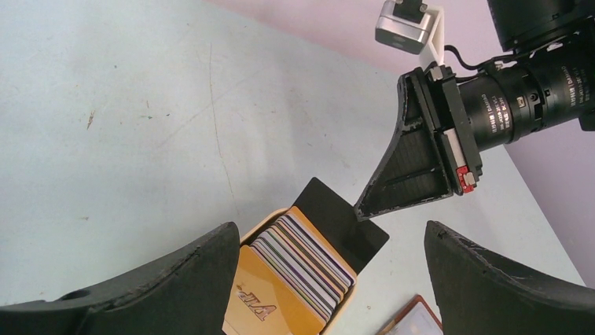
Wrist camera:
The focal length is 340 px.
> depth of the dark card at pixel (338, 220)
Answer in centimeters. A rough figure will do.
30
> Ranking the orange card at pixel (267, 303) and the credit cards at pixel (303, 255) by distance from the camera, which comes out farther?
credit cards
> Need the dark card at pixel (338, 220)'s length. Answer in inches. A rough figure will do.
3
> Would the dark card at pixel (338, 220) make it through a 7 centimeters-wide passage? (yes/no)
yes
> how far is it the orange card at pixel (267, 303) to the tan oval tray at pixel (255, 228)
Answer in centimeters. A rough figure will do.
6
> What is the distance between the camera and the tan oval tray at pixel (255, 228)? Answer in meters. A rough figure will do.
0.28
